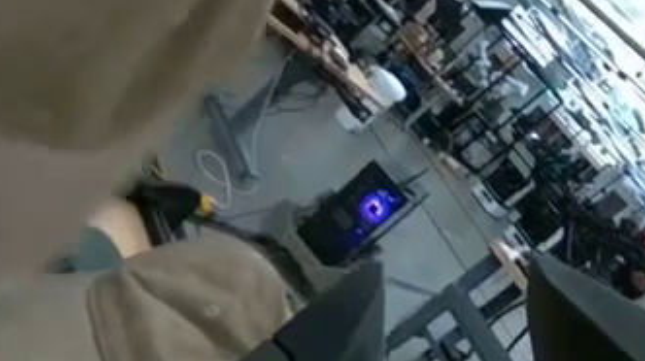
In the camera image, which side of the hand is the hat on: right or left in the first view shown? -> Left
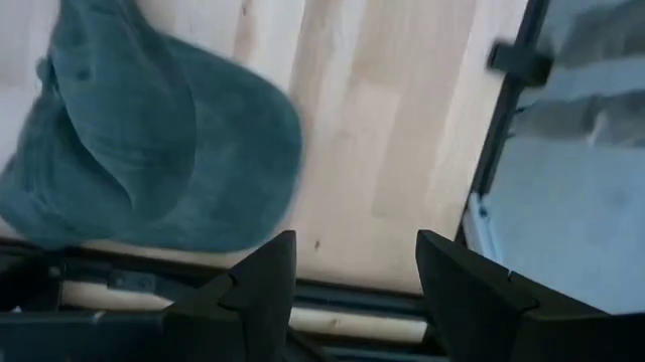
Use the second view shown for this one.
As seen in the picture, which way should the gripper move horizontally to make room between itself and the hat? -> Right
